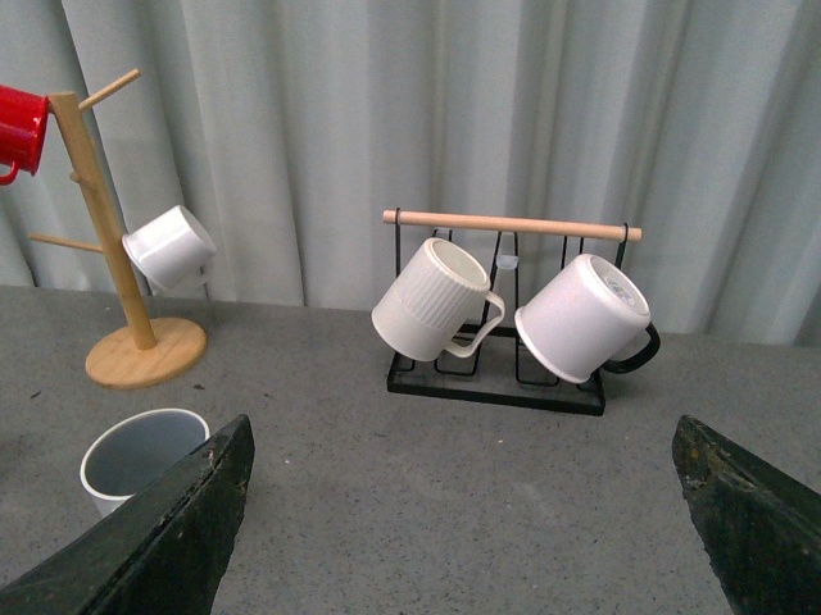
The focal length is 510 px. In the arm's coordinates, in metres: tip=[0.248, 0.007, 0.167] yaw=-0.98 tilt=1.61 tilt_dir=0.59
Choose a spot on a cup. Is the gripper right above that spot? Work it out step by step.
Cup: pixel (443, 287)
Going straight down, the gripper lands: below the picture
Offset right in the picture: about 0.015 m
Offset up in the picture: about 0.336 m
Picture right, in the arm's axes = (cos(yaw), sin(yaw)) = (cos(-0.98), sin(-0.98)) = (0.557, -0.830)
Picture up, in the arm's axes = (-sin(yaw), cos(yaw)) = (0.830, 0.557)
Move = offset right * picture right + offset up * picture up = 0.015 * (0.557, -0.830) + 0.336 * (0.830, 0.557) = (0.287, 0.175) m
New position = tip + move = (0.248, 0.007) + (0.287, 0.175) = (0.535, 0.182) m
Length of the move = sqrt(0.287^2 + 0.175^2) = 0.336 m
Lined up (within 0.02 m)? 0.336 >= 0.02, so no
